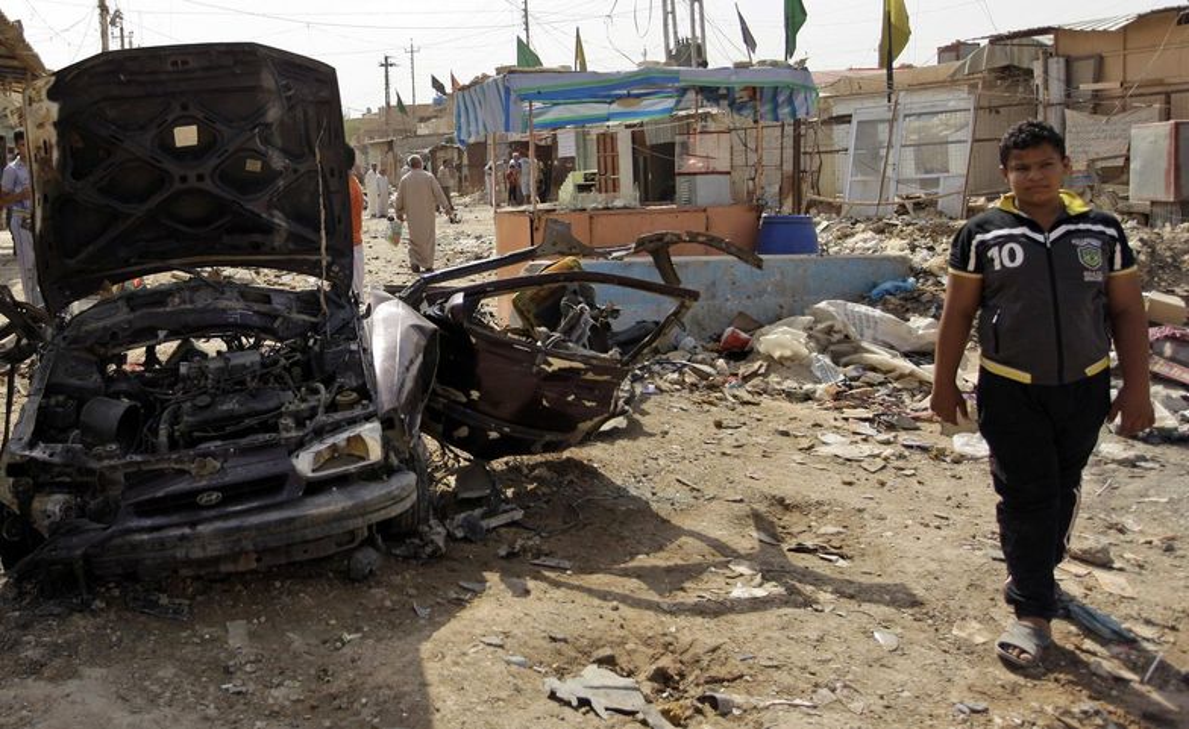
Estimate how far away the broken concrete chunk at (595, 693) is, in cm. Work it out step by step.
Opposite edges: (546, 678), (642, 712)
Actual size ≈ 33.2 cm
Size in pixels = √((642 − 546)² + (712 − 678)²) = 102 px
Focal length ≈ 1000 px
Distance from the camera = focal length × actual size / size in pixels = 1000 × 33.2 / 102 = 325.5 cm
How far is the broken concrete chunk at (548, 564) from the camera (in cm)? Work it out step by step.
Opposite edges: (529, 560), (573, 568)
Actual size ≈ 20.1 cm
Size in pixels = √((573 − 529)² + (568 − 560)²) = 45 px
Distance from the camera = focal length × actual size / size in pixels = 1000 × 20.1 / 45 = 446.7 cm
